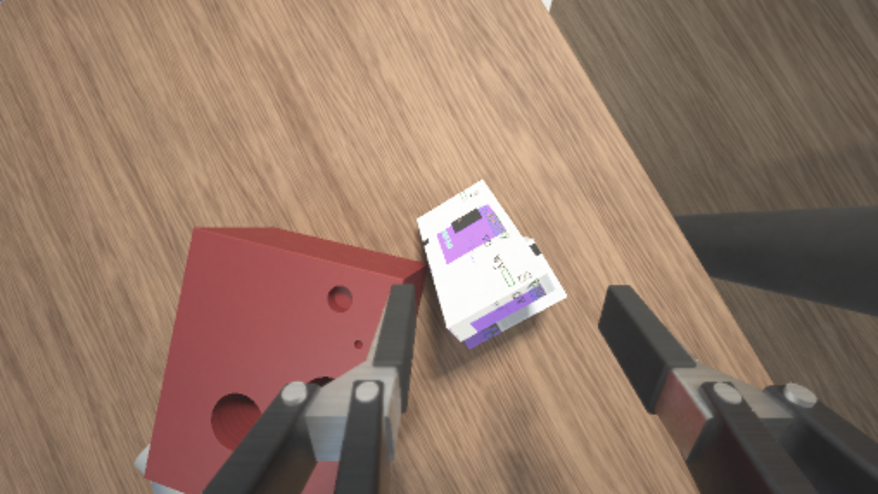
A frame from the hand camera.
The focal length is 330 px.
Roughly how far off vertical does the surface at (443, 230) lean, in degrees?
40
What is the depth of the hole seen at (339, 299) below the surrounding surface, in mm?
8
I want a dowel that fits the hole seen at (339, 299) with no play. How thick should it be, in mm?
14
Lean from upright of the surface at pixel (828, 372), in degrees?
0
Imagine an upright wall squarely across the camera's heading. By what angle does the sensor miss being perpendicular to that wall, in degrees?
10
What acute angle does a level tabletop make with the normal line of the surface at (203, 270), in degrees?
90
